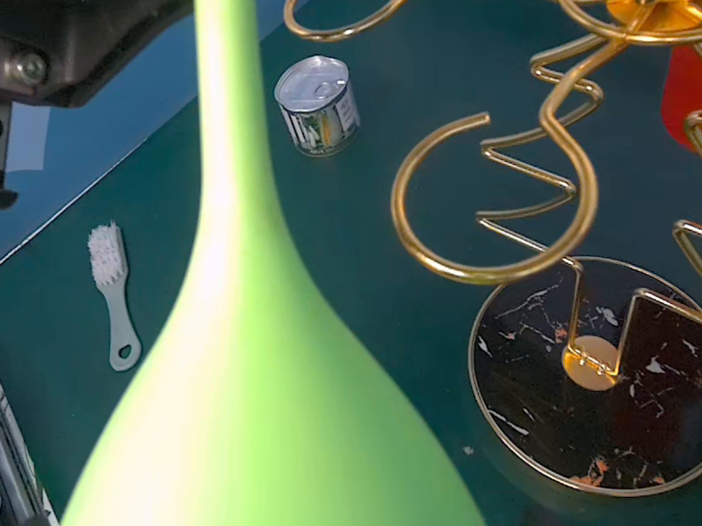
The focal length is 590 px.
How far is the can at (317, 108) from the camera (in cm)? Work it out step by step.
Real span ≈ 9.4 cm
Edges: (306, 59), (327, 154)
Span in the image = √((327 − 306)² + (154 − 59)²) = 97 px
Distance = focal length × real span ÷ span in the image = 590 × 9.4 ÷ 97 = 57.2 cm
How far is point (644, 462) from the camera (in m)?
0.351
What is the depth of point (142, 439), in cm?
6.9
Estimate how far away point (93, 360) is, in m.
0.559
